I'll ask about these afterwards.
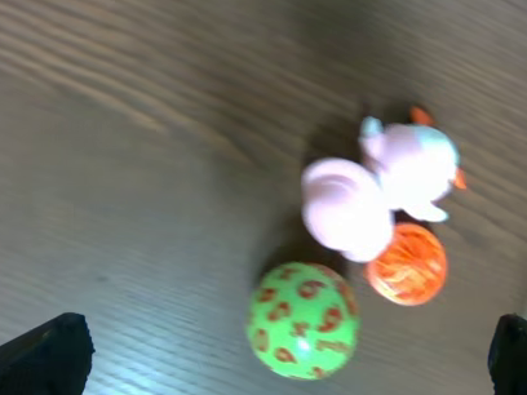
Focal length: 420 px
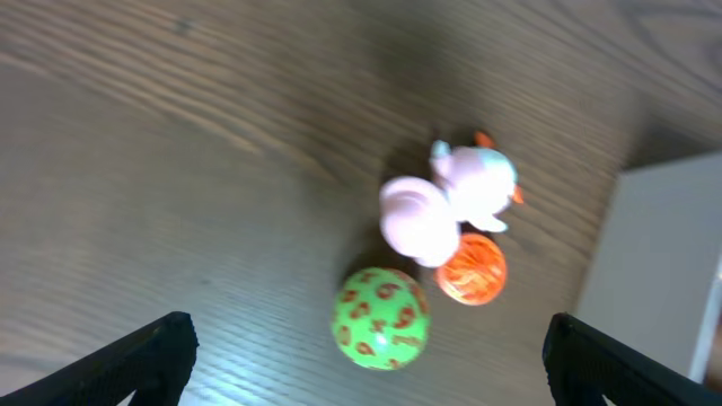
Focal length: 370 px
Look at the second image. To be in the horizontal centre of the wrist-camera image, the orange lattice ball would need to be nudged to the left.
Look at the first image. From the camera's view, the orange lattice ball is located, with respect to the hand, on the right.
